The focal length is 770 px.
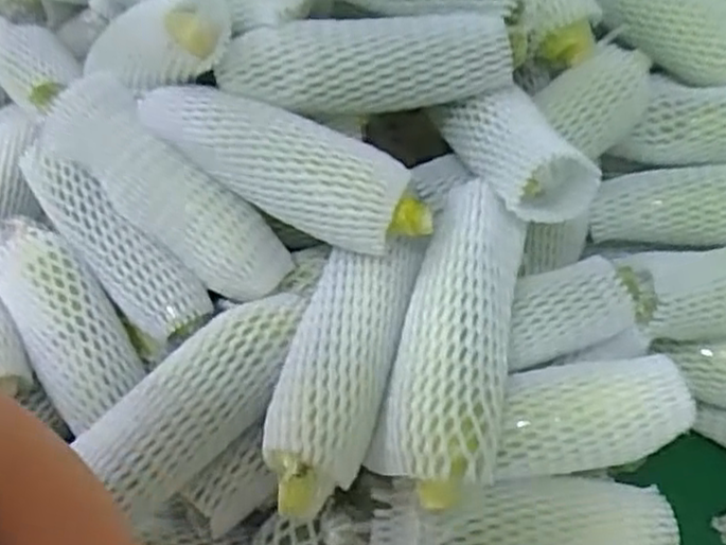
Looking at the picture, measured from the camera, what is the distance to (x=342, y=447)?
0.464 m

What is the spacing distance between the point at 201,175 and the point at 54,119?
141mm

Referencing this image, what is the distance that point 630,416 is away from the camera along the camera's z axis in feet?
1.693

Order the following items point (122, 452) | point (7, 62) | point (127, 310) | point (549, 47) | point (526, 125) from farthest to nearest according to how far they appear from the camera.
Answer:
point (7, 62), point (549, 47), point (127, 310), point (526, 125), point (122, 452)

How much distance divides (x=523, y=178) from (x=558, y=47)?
0.655 ft

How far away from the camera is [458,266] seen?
492mm

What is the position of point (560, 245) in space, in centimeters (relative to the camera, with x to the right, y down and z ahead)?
(16.7, -2.3, 66.3)

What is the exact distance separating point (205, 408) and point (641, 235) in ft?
1.268

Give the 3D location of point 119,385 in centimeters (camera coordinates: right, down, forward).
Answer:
(-17.3, 8.0, 53.7)

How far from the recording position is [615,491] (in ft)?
1.757

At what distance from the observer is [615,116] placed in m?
0.639

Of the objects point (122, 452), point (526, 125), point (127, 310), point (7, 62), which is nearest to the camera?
point (122, 452)

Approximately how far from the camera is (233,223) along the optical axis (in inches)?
21.87

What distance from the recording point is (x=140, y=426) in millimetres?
474

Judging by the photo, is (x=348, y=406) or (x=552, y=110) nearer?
(x=348, y=406)

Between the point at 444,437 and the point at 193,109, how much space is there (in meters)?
0.295

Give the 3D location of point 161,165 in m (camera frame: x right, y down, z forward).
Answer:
(-0.149, -0.079, 0.561)

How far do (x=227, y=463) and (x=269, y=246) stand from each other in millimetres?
163

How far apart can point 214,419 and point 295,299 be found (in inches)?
4.43

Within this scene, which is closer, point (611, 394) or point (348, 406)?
point (348, 406)

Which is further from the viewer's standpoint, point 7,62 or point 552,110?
point 7,62

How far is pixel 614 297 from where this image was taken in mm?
564

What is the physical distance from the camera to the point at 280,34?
527 mm
